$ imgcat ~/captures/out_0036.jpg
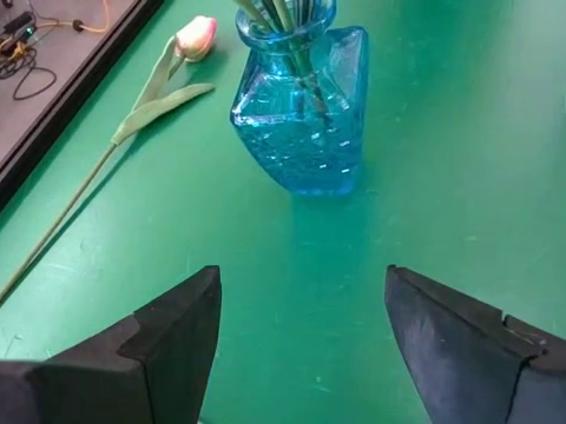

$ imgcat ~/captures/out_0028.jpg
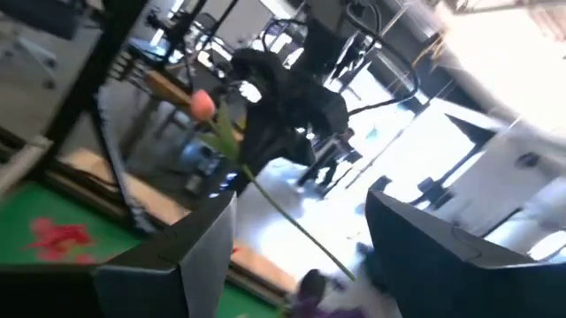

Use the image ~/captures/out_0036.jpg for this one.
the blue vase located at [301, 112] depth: 7 in
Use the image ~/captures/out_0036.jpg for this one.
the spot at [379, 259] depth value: 9 in
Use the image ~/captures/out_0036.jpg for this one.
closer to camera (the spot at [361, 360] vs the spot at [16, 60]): the spot at [361, 360]
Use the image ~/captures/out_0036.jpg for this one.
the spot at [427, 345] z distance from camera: 3 in
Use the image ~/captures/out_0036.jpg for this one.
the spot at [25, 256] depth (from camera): 12 in
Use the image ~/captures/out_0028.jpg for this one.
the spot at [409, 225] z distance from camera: 3 in
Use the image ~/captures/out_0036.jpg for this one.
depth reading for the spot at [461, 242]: 9 in
